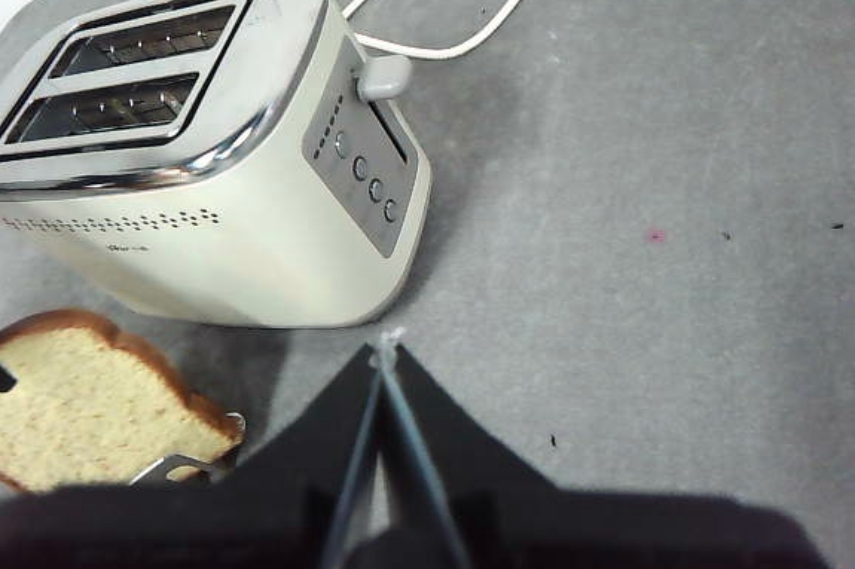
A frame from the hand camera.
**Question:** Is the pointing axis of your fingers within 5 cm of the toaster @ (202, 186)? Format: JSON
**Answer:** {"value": false}

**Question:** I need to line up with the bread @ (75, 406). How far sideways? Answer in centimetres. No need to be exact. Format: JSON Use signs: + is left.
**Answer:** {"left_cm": 16}

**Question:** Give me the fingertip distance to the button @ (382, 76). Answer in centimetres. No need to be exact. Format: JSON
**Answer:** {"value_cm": 26}

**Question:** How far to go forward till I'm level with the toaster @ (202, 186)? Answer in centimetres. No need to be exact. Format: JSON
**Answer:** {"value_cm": 20}

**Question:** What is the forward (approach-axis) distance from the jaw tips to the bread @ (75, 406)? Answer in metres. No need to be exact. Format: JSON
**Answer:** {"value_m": 0.18}

